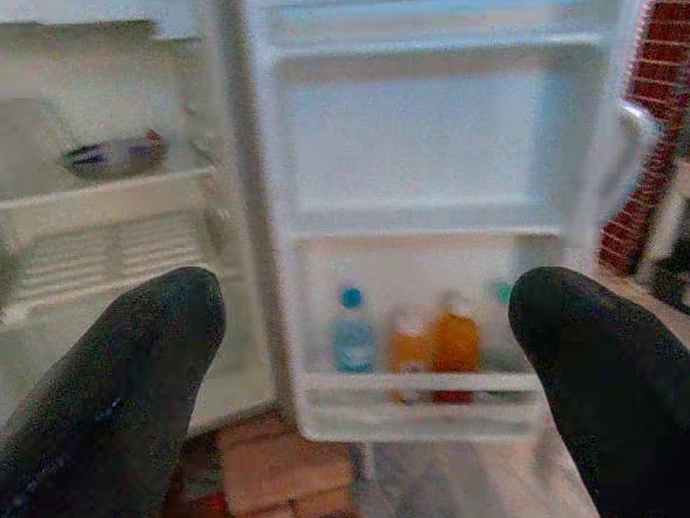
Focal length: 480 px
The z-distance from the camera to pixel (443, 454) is 1.004 m.
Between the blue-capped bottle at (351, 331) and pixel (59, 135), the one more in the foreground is the blue-capped bottle at (351, 331).
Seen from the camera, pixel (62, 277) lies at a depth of 0.728 m.
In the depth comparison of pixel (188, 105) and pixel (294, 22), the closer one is pixel (294, 22).
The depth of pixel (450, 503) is 0.907 m.
